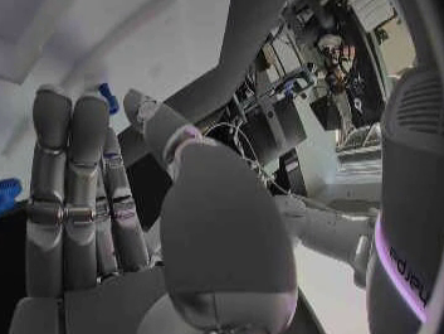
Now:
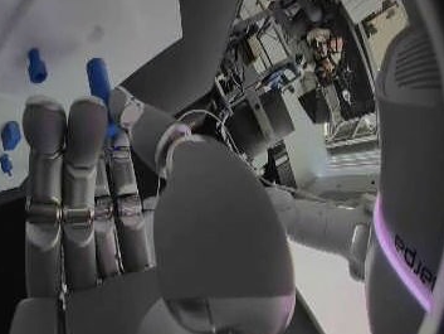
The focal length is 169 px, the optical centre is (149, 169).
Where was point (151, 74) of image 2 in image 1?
[184, 95]
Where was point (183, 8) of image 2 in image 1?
[224, 43]
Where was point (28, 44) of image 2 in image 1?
[99, 79]
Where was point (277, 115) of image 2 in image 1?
[289, 122]
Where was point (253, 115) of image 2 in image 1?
[266, 122]
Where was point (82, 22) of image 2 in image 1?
[146, 60]
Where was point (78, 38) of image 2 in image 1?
[139, 73]
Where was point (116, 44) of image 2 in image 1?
[166, 76]
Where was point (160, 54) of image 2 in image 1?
[196, 79]
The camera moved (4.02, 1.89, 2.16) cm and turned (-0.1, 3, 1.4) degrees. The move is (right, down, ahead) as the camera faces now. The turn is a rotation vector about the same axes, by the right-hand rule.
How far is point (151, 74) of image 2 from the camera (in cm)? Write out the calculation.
Same point in image 1: (184, 95)
Lens distortion: too large to triangulate
Depth by eye ~ 25.8 cm
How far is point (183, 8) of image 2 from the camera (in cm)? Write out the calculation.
Same point in image 1: (224, 43)
Lens distortion: too large to triangulate
Depth by eye ~ 15.3 cm
